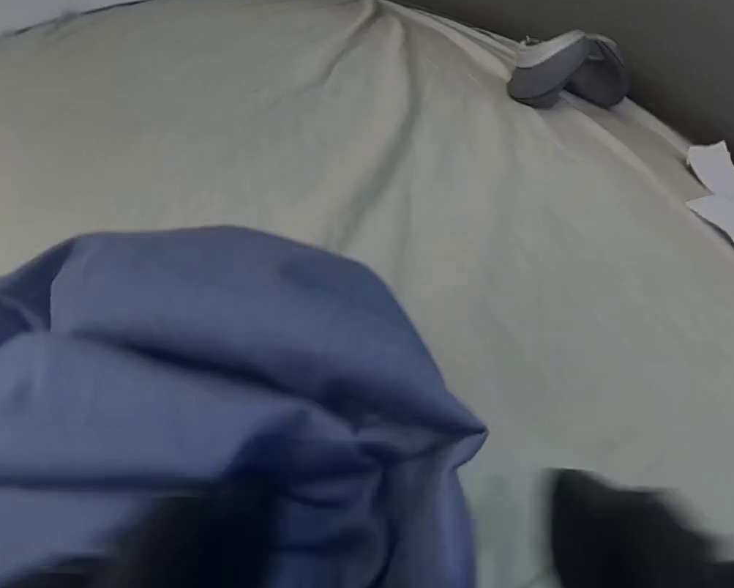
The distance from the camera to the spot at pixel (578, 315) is 17.5 cm.
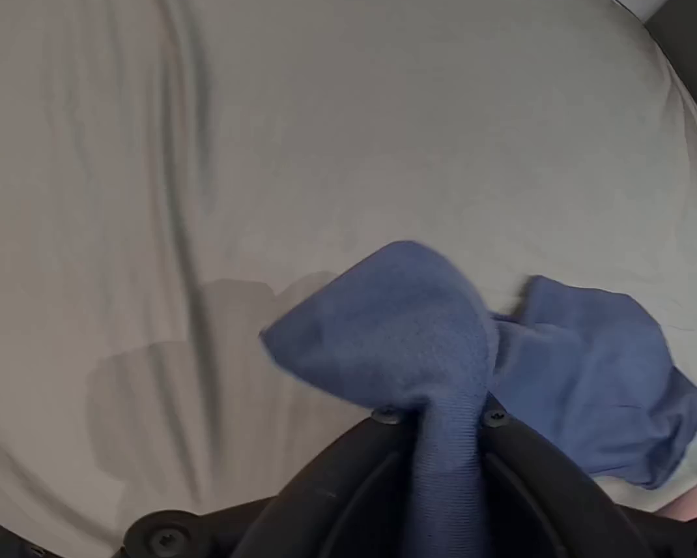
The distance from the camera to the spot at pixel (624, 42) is 62.7 cm.
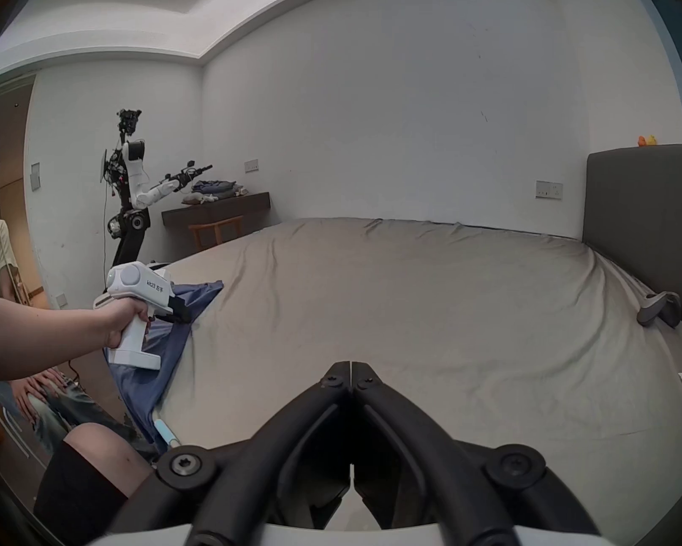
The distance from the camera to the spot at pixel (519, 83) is 78.4 cm.
